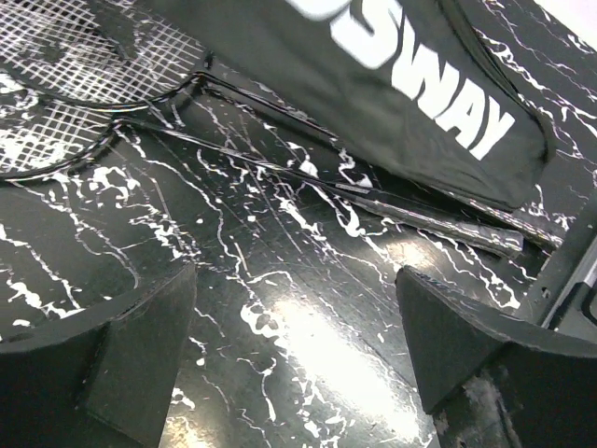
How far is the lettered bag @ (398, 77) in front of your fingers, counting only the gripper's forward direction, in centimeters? 12.4 centimeters.
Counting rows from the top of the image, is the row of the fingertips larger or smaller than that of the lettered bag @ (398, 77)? The row number is larger for the fingertips.
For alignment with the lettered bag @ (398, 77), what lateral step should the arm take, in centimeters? Approximately 5.9 centimeters to the right.
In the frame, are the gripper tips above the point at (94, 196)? No.
